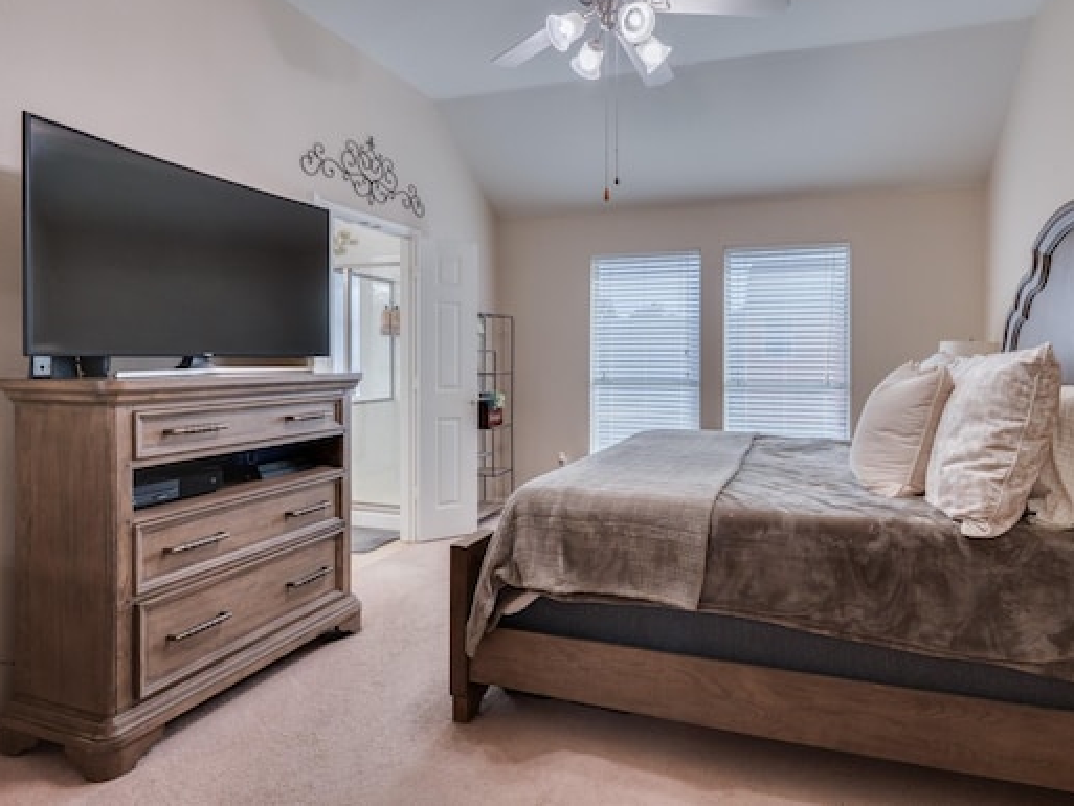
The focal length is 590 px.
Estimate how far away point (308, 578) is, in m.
2.46
